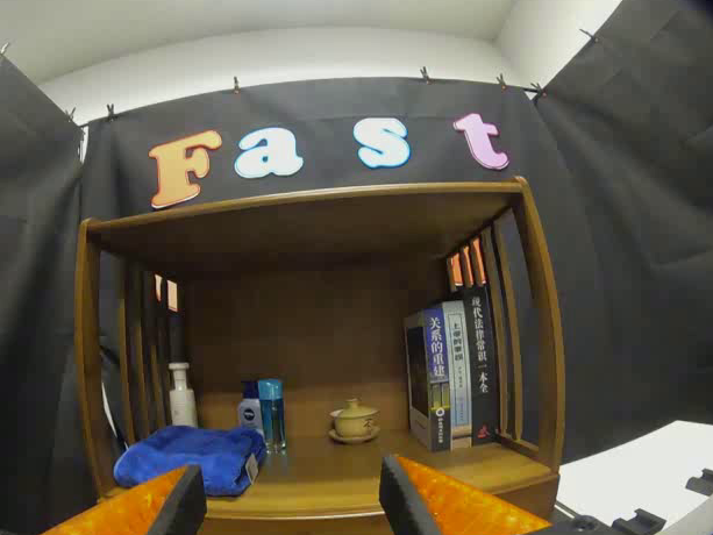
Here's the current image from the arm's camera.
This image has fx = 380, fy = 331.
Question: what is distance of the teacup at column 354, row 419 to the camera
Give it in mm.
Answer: The range from the camera to the teacup at column 354, row 419 is 608 mm.

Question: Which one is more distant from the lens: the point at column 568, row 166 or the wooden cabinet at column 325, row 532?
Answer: Checking the point at column 568, row 166 against the wooden cabinet at column 325, row 532, the farther from the camera turns out to be the point at column 568, row 166.

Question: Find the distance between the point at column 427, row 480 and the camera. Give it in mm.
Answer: The distance from the camera to the point at column 427, row 480 is 116 mm.

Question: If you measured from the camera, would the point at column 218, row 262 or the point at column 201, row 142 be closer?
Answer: Looking at the point at column 218, row 262 and the point at column 201, row 142, the camera sits closer to the point at column 218, row 262.

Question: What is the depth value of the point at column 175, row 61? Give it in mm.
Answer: The point at column 175, row 61 appears at a camera distance of 1594 mm.

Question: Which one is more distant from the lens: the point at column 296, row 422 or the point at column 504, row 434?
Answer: Between the point at column 296, row 422 and the point at column 504, row 434, the more distant from the lens is the point at column 296, row 422.

